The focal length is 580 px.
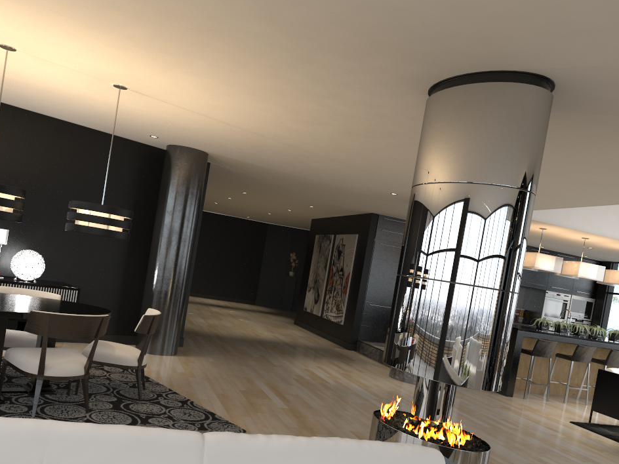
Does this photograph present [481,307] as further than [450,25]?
Yes

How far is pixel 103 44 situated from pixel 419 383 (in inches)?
125

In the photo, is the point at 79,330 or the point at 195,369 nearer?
the point at 79,330

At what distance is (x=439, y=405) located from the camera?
11.6 ft

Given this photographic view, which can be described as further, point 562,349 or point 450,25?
point 562,349

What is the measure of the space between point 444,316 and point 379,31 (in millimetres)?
1630

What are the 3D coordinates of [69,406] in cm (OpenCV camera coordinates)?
(-194, 141, 459)

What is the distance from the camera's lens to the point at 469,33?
305 centimetres

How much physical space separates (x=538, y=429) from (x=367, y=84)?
15.7ft

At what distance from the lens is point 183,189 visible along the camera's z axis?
7.62 meters

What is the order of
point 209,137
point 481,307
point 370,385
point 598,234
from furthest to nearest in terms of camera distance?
1. point 598,234
2. point 370,385
3. point 209,137
4. point 481,307

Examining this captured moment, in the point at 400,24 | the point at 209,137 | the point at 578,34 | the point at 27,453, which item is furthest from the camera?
the point at 209,137

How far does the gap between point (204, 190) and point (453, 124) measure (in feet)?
18.2

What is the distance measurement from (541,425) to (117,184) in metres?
6.21

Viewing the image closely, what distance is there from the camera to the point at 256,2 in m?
3.14

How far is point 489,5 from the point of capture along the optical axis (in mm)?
2732

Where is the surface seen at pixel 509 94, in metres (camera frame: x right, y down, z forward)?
(1.14, -0.78, 3.40)

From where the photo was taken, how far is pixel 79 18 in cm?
380

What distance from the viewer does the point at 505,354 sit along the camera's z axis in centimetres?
334

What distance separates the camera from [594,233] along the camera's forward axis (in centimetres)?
919

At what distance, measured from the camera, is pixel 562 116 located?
4.02 meters

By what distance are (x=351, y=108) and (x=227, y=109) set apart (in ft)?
4.19

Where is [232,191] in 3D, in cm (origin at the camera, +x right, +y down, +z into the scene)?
(-154, -81, 1175)
